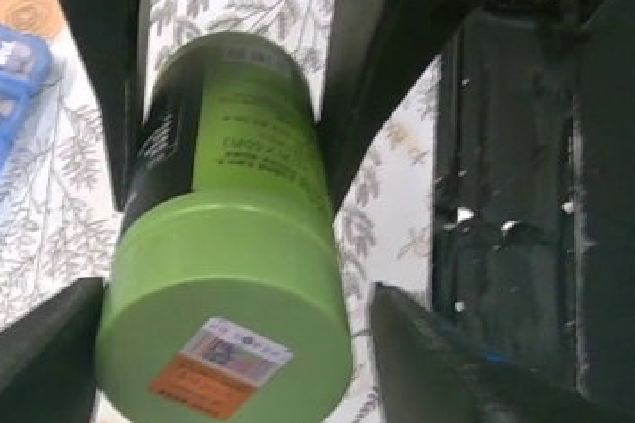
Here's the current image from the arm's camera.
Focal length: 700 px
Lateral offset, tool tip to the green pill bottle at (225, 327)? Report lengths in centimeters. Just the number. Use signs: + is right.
-0.2
